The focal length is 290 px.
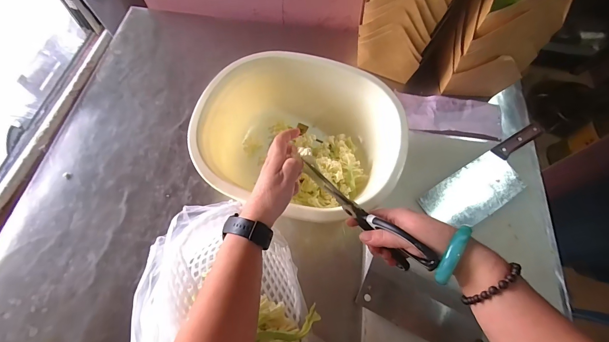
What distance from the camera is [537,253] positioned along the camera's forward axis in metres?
0.501

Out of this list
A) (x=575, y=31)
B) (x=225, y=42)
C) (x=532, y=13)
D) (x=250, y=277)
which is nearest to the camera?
(x=250, y=277)

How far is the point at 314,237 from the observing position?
550 millimetres

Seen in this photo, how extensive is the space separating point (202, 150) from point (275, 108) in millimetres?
201

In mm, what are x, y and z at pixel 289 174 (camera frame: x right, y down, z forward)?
(-18, 4, 344)

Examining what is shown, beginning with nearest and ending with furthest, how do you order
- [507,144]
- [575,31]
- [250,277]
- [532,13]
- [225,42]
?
[250,277] → [532,13] → [507,144] → [225,42] → [575,31]

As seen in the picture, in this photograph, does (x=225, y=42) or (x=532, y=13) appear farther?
(x=225, y=42)

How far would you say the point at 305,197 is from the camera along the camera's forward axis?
0.545 metres

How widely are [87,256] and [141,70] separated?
0.421 metres

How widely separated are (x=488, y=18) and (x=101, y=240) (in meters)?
0.787

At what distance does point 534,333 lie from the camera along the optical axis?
267mm

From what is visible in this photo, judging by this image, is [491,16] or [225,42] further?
[225,42]

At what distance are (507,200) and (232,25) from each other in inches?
29.48

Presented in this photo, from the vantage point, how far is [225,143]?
56.1 cm

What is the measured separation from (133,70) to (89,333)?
537 mm

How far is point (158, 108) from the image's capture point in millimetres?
653

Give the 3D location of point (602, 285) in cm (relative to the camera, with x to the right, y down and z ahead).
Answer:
(122.5, 47.2, 122.2)

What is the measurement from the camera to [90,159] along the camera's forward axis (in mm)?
578

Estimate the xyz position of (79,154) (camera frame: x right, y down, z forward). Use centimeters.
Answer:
(-44.9, -3.4, 58.3)

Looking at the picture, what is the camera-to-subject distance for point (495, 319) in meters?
0.290

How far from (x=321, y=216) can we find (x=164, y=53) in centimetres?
58.2

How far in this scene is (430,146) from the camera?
24.04 inches

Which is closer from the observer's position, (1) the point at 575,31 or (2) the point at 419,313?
(2) the point at 419,313
